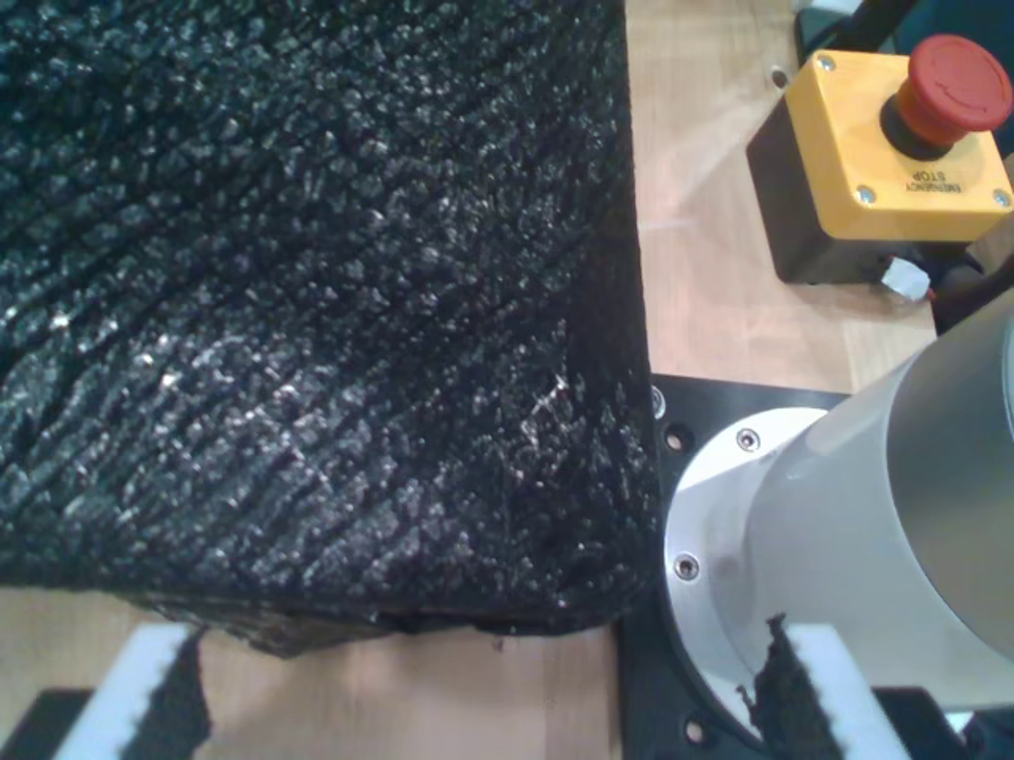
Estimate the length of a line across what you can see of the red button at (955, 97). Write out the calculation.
True size ≈ 3.4 cm
Opposite edges: (934, 37), (967, 131)
Size in the image = √((967 − 934)² + (131 − 37)²) = 100 px
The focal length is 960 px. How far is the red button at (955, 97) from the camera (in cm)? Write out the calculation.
Distance from the camera = focal length × true size ÷ size in the image = 960 × 3.4 ÷ 100 = 32.6 cm
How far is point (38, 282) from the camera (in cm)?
22.3
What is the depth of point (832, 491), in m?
0.257
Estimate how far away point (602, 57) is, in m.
0.311
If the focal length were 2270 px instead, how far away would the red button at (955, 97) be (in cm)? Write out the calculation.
Distance from the camera = focal length × true size ÷ size in the image = 2270 × 3.4 ÷ 100 = 77.2 cm
